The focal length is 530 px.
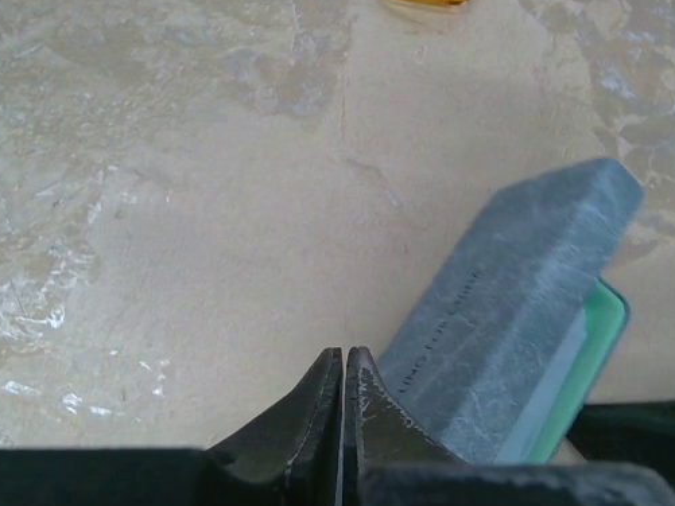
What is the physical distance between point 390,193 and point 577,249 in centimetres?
9.2

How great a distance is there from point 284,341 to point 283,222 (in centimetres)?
4.9

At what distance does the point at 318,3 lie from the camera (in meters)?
0.24

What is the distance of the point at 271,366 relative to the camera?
208 mm

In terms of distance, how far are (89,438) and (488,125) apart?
8.37 inches

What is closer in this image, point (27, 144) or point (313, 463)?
point (313, 463)

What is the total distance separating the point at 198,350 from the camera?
0.21 meters

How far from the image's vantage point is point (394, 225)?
0.23 meters

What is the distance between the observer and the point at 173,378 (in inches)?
7.96

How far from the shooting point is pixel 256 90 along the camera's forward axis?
232 mm

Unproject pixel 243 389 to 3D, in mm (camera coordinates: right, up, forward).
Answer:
(-36, -53, 205)

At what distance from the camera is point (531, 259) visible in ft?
0.54

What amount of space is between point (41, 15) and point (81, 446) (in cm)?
17.2

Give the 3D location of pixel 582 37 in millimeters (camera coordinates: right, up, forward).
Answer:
(127, 112, 266)

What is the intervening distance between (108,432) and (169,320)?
45 millimetres

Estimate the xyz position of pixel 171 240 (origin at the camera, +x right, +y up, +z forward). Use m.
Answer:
(-0.065, 0.005, 0.213)

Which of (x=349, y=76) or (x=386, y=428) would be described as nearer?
(x=386, y=428)

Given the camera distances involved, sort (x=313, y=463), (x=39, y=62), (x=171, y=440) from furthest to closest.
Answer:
(x=39, y=62), (x=171, y=440), (x=313, y=463)

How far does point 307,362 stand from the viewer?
0.691 ft

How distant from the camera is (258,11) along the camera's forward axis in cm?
24.0

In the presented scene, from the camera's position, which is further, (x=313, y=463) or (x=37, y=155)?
(x=37, y=155)

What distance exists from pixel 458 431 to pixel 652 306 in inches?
5.97

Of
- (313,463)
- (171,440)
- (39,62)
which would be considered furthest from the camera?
(39,62)
